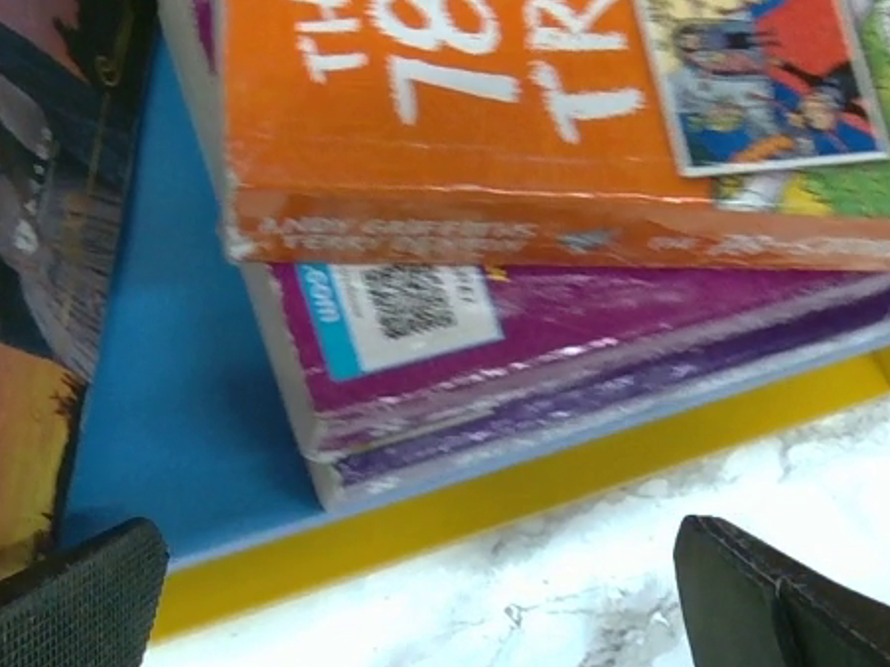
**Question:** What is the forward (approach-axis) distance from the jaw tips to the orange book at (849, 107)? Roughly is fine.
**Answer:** 4 cm ahead.

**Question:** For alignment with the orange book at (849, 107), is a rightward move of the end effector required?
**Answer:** yes

